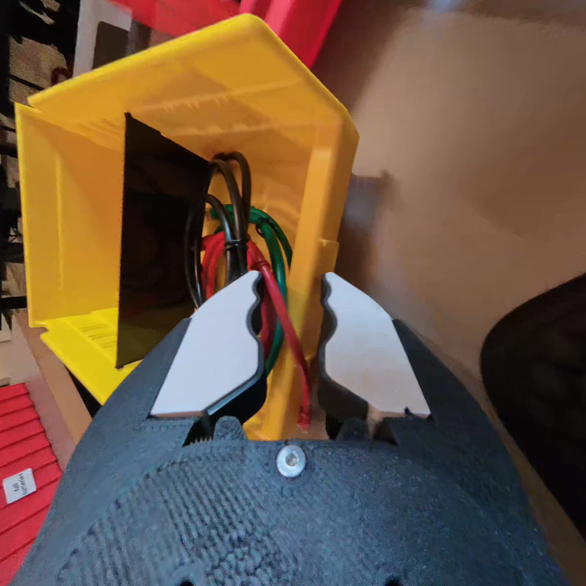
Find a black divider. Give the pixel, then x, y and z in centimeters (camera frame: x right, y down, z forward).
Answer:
[158,237], at (-10.9, -4.5, 20.0)

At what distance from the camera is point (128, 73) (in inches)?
4.89

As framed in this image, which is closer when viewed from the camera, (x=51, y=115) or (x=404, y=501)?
(x=404, y=501)

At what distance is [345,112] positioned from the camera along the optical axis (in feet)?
0.392

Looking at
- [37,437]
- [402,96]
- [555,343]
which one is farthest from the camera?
[37,437]

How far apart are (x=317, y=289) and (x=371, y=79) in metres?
0.141

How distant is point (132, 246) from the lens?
0.616ft

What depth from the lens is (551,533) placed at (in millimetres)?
132

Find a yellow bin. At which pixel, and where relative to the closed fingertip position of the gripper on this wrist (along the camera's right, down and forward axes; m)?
(222, 95), offset (-0.035, -0.090, -0.021)

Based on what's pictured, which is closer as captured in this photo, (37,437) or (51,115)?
(51,115)

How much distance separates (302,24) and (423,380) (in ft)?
0.614

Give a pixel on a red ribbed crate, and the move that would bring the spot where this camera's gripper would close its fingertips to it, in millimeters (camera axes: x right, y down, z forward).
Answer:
(19, 444), offset (-475, 271, 282)

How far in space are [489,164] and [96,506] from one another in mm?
199

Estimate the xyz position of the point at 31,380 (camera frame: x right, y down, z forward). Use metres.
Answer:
(-0.500, 0.168, 0.471)

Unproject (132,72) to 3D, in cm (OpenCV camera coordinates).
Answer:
(-8.1, -11.1, 12.3)

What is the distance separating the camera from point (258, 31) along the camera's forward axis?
0.085 metres

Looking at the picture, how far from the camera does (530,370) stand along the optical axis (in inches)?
4.59

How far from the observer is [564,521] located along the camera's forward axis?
0.129 m

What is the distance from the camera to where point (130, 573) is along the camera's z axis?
3.7 cm

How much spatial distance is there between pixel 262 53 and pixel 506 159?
0.425 ft
